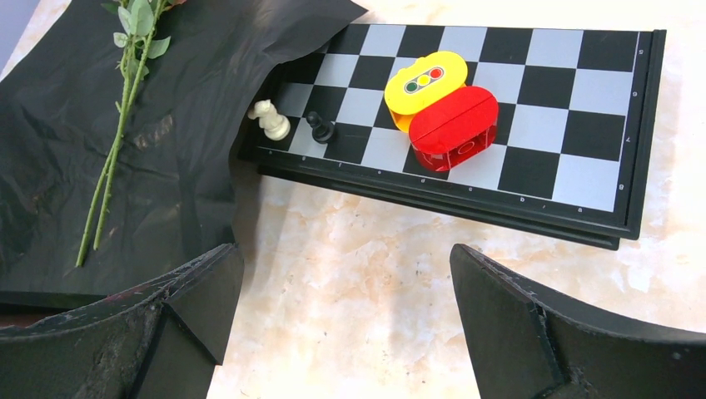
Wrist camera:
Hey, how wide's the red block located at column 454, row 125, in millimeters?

64

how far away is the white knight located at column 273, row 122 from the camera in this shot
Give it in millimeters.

315

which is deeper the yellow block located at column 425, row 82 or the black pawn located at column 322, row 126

black pawn

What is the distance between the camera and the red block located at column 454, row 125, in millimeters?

248

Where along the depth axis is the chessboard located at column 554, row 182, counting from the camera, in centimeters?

24.7

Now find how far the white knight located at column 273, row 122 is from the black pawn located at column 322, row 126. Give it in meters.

0.045

